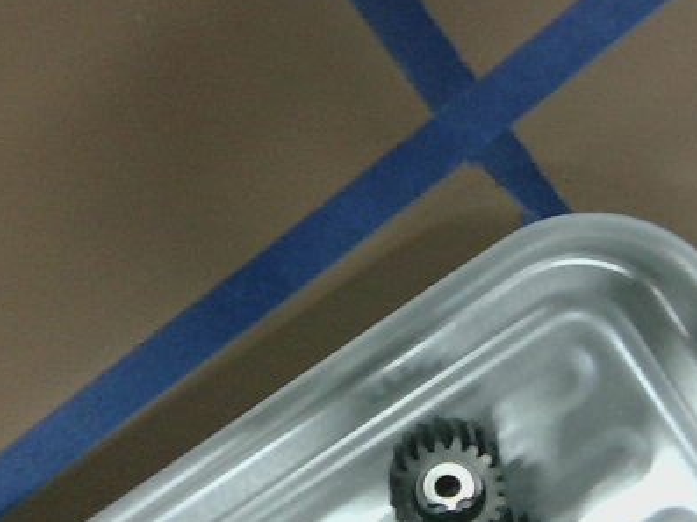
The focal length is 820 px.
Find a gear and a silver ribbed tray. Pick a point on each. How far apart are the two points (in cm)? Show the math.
Gear: pixel (445, 475), depth ≈ 14.8 cm
Silver ribbed tray: pixel (646, 422), depth ≈ 15.6 cm
Gap across the image ≈ 3.9 cm
Depth gap = 15.6 - 14.8 = 0.8 cm
Distance = √(gap across the image² + depth gap²) = √(3.9² + 0.8²) = 4.0 cm
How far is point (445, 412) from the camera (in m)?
0.155
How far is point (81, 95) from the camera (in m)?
0.146
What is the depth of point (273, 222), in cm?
15.1
